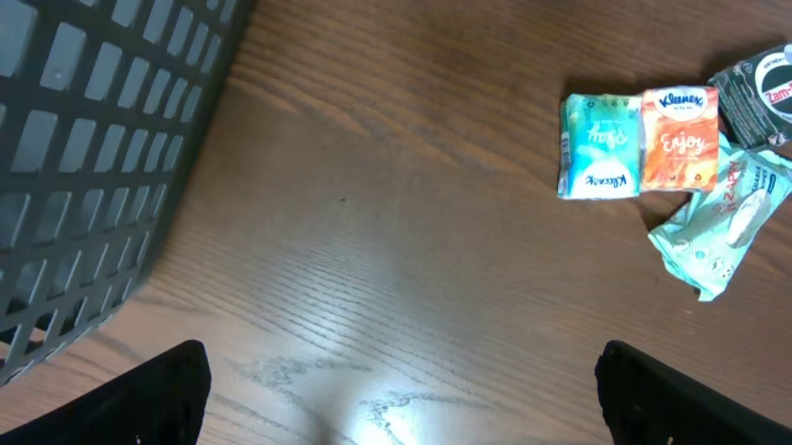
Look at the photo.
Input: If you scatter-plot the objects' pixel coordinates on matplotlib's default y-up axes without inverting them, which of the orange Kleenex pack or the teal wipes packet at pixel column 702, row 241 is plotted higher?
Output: The teal wipes packet
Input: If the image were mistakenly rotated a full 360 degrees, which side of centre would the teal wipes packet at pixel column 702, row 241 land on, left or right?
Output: Right
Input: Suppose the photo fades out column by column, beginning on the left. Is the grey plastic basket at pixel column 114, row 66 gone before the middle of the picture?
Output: Yes
